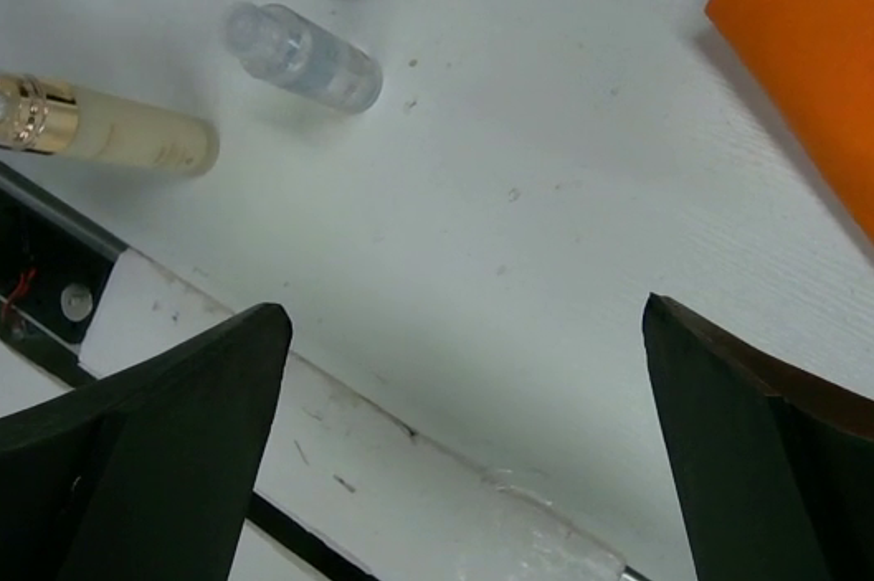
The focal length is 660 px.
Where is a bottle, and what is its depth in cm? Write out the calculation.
Pixel: (283, 50)
Opposite edges: (286, 88), (317, 25)
Size in pixels = √((317 − 286)² + (88 − 25)²) = 70 px
Real size ≈ 3.8 cm
Distance = focal length × real size / size in pixels = 660 × 3.8 / 70 = 35.8 cm
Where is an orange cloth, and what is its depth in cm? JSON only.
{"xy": [868, 9], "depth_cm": 29.3}
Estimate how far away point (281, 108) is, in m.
0.444
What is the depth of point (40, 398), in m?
0.510
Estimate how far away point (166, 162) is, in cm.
42.4
